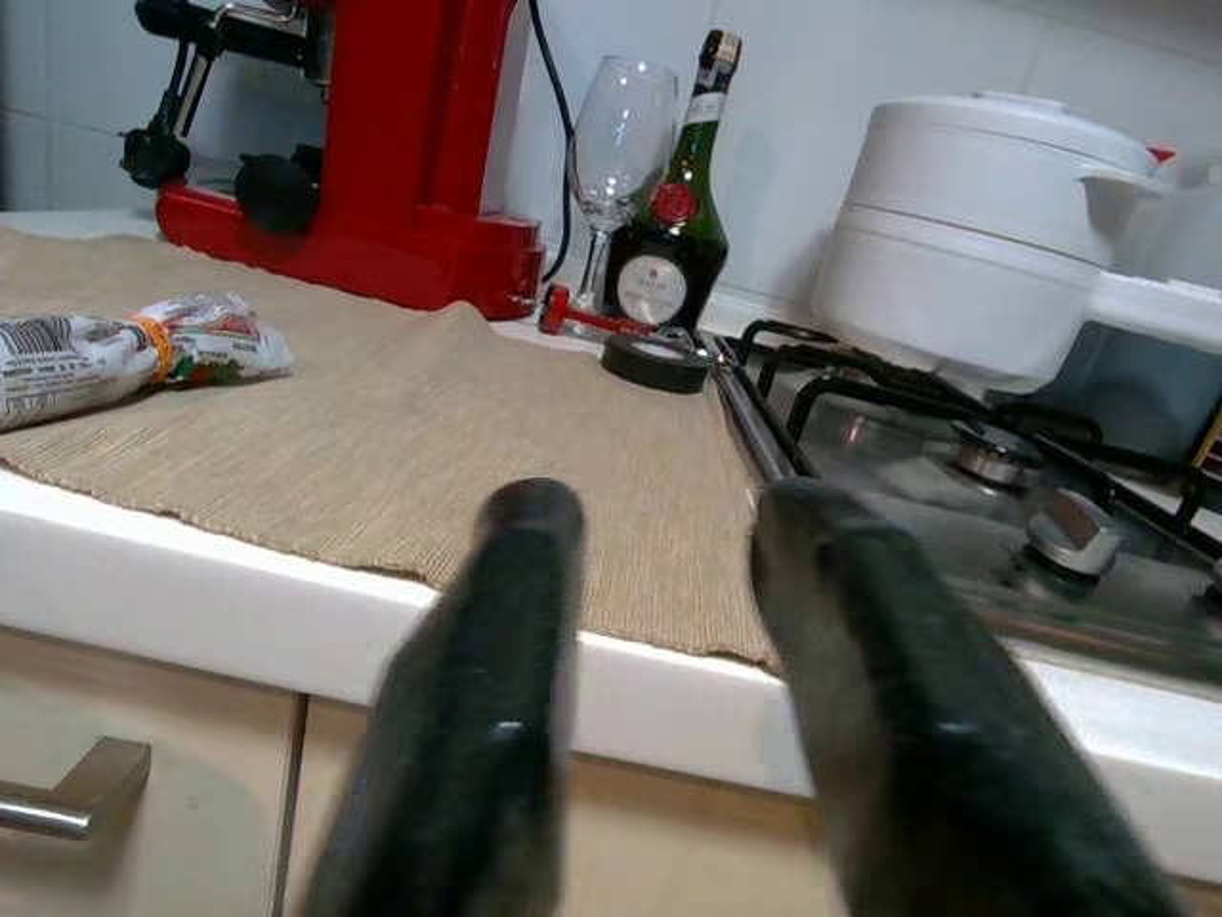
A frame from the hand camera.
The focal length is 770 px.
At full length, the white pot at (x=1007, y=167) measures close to 7.1in.
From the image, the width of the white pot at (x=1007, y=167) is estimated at 3.4in.
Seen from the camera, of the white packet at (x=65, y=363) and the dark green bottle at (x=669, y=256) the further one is the dark green bottle.
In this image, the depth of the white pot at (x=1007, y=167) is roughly 19.3in.
